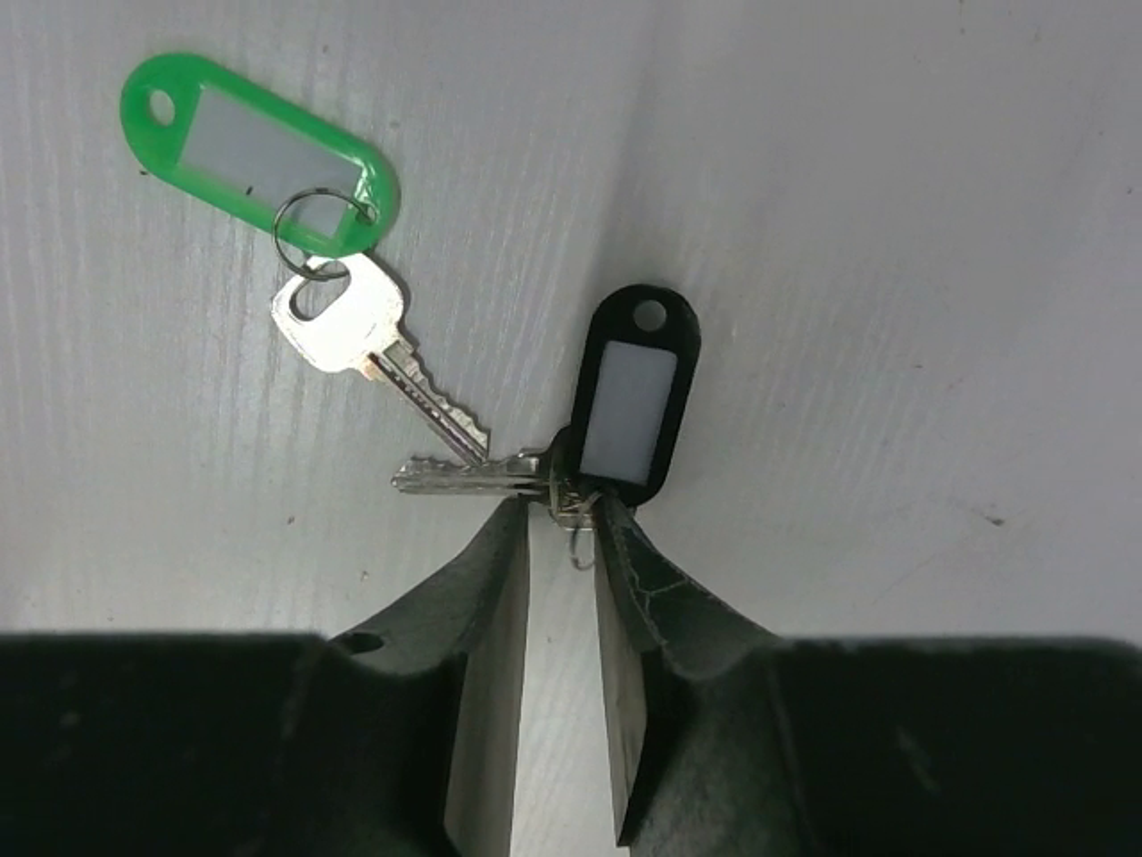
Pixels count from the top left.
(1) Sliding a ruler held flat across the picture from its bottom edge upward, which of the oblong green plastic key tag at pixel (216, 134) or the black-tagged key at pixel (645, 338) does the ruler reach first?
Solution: the black-tagged key
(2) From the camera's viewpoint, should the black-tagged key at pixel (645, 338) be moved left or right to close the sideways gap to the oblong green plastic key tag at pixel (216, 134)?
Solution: left
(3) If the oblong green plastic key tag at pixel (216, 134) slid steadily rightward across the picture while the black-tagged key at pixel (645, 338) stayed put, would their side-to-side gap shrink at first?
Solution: yes
